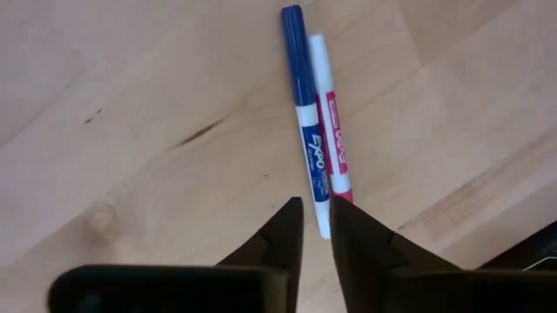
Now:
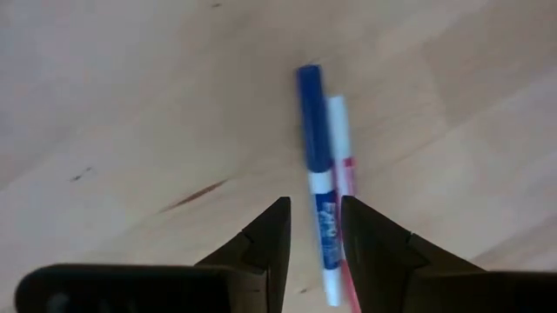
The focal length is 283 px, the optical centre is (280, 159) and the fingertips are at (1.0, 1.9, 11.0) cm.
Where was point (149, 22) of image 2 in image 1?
out of view
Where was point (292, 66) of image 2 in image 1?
[277, 7]
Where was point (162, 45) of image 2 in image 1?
out of view
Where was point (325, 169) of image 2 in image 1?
[311, 103]
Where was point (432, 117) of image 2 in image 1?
[407, 55]
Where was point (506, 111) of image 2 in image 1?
[474, 49]
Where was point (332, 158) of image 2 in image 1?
[317, 93]
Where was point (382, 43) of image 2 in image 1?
out of view
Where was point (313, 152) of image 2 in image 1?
[299, 88]
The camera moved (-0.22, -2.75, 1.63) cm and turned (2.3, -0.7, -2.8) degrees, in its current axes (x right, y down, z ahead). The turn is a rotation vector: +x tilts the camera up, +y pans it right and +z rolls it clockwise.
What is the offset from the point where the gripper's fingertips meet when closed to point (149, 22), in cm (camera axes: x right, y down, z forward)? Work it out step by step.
Same point in image 1: out of view, so can't triangulate
Depth by eye ≈ 10.7 cm
Right of the camera ≈ -5.1 cm
Down from the camera ≈ -5.3 cm
From the fingertips = (right, down, depth) - fingertips = (-5.1, -5.3, 10.7) - (1.0, 1.9, 11.0) = (-6.1, -7.2, -0.3) cm
Would closing now pinch that exact spot? no
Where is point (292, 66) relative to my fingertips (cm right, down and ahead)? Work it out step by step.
Same point in image 1: (277, 7)
Lens distortion: small
Corrected for the turn = (277, 7) rotated by (-2.3, 0.7, 2.8) degrees = (287, 21)
Shift in y = 21 - 66 = -45 px
Pixels from centre = 21 - 159 = -138 px
Depth = (focal length · move down - pixels from centre · move ahead) / shift = (283 · (-2.75) - (-138) · 1.63) / (-45) = (-778.25 - (-224.94)) / (-45) = -553.31 / (-45) = 12.3 cm
Right of the camera = (x - centre x) · depth / focal length = (292 - 280) · 12.3 / 283 = 0.5 cm
Down from the camera = (y - centre y) · depth / focal length = (66 - 159) · 12.3 / 283 = -4.0 cm
From the fingertips = (right, down, depth) - fingertips = (0.5, -4.0, 12.3) - (1.0, 1.9, 11.0) = (-0.5, -5.9, 1.3) cm
Would closing now pinch that exact spot? no
